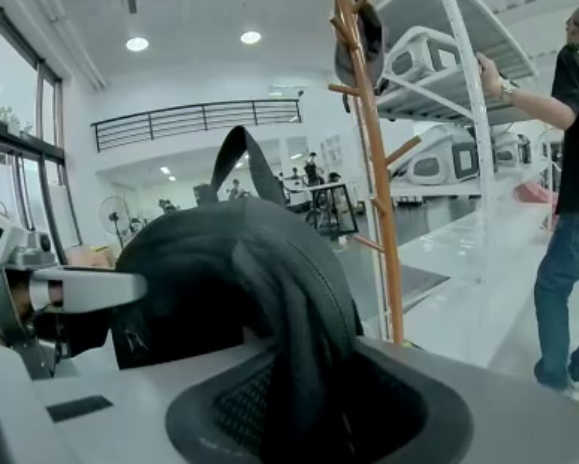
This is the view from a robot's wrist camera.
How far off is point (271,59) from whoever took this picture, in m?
roughly 5.286m
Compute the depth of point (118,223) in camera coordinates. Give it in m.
roughly 4.289m
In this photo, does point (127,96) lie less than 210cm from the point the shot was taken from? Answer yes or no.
no
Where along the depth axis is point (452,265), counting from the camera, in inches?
roughly 32.8in
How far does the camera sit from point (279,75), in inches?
roughly 224.6in
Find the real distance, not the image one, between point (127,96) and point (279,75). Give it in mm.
roughly 4110mm
